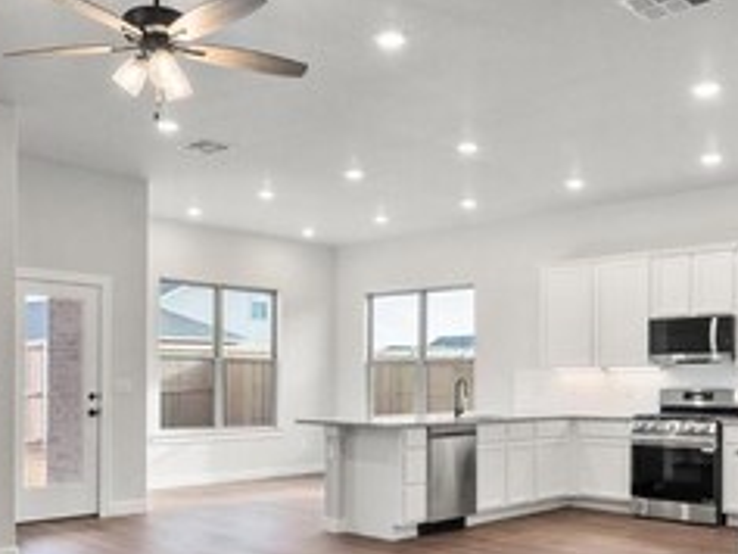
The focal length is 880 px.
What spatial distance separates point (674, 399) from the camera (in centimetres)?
823

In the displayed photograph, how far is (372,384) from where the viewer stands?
445 inches

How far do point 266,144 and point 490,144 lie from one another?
172 centimetres

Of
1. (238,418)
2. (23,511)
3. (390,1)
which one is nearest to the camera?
(390,1)

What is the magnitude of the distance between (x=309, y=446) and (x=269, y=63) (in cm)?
813

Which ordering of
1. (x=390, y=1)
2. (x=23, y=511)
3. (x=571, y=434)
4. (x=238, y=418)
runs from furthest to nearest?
(x=238, y=418), (x=571, y=434), (x=23, y=511), (x=390, y=1)

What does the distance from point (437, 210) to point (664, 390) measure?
2941mm

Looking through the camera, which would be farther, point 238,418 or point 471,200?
point 238,418

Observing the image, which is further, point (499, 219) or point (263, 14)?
point (499, 219)

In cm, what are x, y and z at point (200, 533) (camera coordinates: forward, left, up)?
(679, 134, -207)

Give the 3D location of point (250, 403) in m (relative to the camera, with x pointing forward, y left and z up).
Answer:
(10.71, 1.46, -1.59)

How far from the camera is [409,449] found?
6.66 meters

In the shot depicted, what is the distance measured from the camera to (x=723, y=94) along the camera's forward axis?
5.78 meters

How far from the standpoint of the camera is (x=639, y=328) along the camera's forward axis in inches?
330

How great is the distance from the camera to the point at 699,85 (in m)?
5.62

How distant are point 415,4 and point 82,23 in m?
1.69

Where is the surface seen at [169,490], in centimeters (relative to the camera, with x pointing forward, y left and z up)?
(944, 220, -238)

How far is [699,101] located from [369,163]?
265 centimetres

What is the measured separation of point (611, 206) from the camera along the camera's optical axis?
9012 millimetres

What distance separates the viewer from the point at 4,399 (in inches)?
226

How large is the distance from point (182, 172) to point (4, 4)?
339cm

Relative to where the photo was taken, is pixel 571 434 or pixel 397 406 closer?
pixel 571 434

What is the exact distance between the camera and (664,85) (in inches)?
221
